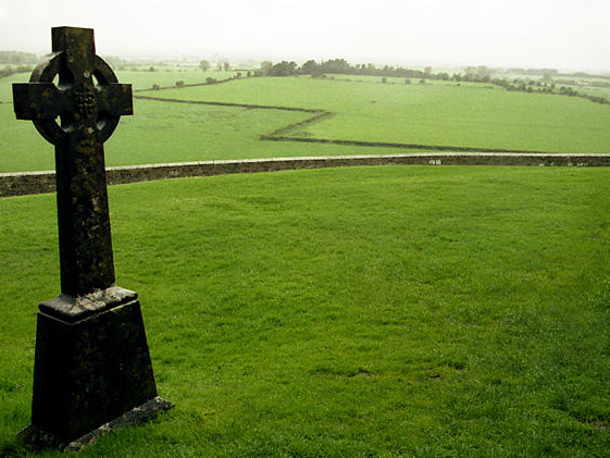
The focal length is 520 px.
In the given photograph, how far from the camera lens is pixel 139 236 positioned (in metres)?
12.3

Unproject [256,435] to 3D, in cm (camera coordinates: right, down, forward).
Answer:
(-45, 192, 482)

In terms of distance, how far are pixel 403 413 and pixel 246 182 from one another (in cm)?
1385

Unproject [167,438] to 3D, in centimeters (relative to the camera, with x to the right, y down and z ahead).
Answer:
(-125, 192, 478)

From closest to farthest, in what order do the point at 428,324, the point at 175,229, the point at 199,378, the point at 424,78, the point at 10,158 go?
the point at 199,378 < the point at 428,324 < the point at 175,229 < the point at 10,158 < the point at 424,78

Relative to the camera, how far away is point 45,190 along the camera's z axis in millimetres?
18505

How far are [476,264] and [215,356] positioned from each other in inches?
223

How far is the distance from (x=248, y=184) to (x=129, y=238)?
6398mm

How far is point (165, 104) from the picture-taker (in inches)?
1739

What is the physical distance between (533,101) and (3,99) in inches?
2031

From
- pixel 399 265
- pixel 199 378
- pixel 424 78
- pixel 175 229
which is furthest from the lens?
pixel 424 78

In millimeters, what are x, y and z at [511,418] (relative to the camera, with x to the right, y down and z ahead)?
(2081, 1906, 5178)

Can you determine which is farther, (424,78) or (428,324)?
(424,78)

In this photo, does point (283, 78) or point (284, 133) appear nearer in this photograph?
point (284, 133)

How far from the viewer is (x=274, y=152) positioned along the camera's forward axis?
34.8m

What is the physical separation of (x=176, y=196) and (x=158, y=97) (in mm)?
33508

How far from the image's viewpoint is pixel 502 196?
15.6 meters

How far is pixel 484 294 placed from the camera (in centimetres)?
872

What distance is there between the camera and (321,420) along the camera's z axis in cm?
513

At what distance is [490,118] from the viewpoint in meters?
51.5

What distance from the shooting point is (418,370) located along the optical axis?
6.27 meters

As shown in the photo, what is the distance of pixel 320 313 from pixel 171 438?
366 centimetres
